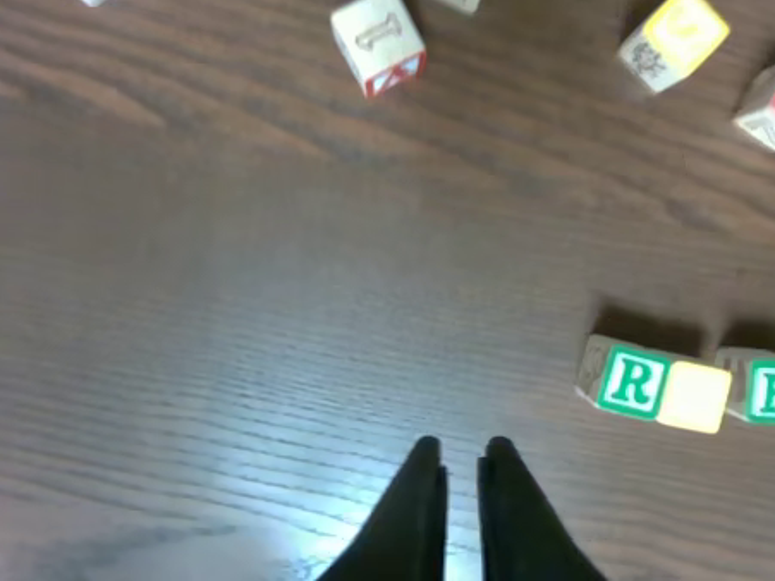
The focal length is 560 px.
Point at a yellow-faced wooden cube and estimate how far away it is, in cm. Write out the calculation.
Location: (696, 389)
Edges: (687, 428), (702, 367)
Size in the image = √((702 − 687)² + (428 − 367)²) = 63 px
Real size ≈ 2.9 cm
Depth = focal length × real size ÷ size in the image = 560 × 2.9 ÷ 63 = 25.8 cm
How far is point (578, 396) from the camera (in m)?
0.280
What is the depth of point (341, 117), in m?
0.259
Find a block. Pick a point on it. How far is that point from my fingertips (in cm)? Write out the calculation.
Where the fingertips would meet: pixel (452, 469), depth ≈ 9.5 cm
Block: pixel (378, 40), depth ≈ 22.9 cm
Forward = object depth − fingertip depth = 22.9 − 9.5 = 13.4 cm
Right of the fingertips ≈ -3.2 cm
Down from the fingertips ≈ -12.9 cm
Straight-line distance = √(forward² + right² + down²) = √(13.4² + (-3.2)² + (-12.9)²) = 18.9 cm
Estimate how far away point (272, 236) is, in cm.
25.8
